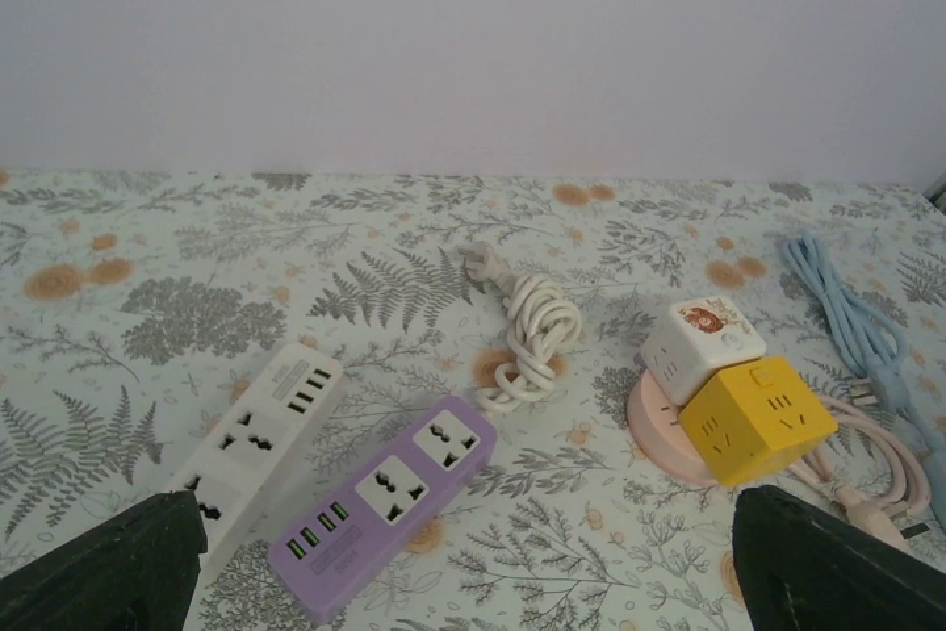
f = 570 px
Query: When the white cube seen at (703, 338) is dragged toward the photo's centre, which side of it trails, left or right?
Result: right
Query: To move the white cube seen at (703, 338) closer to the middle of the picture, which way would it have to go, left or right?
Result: left
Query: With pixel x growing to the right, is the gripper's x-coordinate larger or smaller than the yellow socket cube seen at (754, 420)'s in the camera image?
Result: smaller
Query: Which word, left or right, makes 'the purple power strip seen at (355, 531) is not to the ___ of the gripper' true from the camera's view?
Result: right
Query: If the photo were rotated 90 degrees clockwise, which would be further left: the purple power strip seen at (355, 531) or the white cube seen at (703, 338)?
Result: the purple power strip
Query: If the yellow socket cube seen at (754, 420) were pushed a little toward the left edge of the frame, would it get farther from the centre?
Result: no
